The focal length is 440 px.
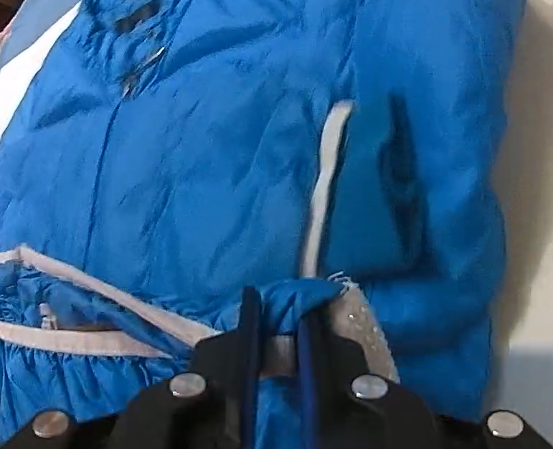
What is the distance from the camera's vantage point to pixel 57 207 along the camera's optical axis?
1.030 feet

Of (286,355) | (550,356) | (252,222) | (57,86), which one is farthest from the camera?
(57,86)

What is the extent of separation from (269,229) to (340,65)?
0.083 metres

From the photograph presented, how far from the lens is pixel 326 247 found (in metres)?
0.171

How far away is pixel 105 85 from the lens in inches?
13.14

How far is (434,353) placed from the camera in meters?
0.155

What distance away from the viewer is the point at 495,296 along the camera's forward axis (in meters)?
0.154

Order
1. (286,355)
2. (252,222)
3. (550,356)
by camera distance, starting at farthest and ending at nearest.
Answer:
(252,222) → (550,356) → (286,355)

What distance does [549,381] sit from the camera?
5.79 inches

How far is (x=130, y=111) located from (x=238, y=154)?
0.392ft

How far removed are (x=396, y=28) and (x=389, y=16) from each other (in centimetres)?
1.1

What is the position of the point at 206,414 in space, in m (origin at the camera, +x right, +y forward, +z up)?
(-0.013, 0.078, -0.036)

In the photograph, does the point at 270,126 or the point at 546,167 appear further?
the point at 270,126

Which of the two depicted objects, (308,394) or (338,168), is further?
(338,168)

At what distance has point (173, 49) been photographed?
287 mm

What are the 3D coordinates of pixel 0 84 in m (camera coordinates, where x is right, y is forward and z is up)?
(-0.411, 0.546, 0.202)

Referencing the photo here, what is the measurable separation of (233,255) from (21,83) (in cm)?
46.1

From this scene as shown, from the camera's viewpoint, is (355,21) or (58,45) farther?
(58,45)

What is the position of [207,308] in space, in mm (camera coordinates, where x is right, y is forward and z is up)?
(-31, 199, -38)

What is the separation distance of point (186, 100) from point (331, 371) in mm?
205

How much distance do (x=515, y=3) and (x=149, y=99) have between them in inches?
8.96

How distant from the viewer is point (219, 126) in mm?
227

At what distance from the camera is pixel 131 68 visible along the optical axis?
1.033ft
